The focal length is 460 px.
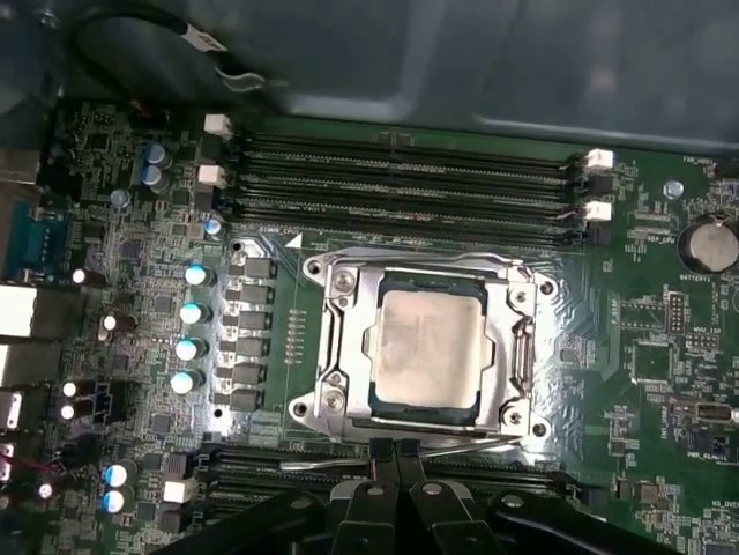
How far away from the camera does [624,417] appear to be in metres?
0.181

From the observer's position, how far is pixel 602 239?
173mm

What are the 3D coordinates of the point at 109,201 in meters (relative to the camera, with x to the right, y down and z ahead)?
(-0.105, -0.033, 0.185)

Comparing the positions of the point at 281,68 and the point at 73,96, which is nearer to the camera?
the point at 281,68

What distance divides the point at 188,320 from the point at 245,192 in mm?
54

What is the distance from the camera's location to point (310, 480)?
17.1 cm

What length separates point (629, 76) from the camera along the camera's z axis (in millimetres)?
147

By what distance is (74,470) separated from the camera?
0.530 ft

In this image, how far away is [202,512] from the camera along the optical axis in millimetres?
166

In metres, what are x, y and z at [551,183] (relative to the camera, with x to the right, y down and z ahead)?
(0.075, -0.040, 0.186)

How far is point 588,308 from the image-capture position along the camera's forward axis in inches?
7.26

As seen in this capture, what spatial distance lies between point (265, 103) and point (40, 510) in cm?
18.0

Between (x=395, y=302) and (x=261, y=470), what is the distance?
0.082m

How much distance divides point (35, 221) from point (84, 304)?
0.124 ft

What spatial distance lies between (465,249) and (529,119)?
5.7 centimetres

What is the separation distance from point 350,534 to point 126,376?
0.128 meters

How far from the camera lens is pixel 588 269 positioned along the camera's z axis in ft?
0.610

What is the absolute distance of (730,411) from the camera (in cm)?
16.9

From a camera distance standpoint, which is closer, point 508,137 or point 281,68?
point 281,68

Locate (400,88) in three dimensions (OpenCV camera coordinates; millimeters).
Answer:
(13, -73, 171)
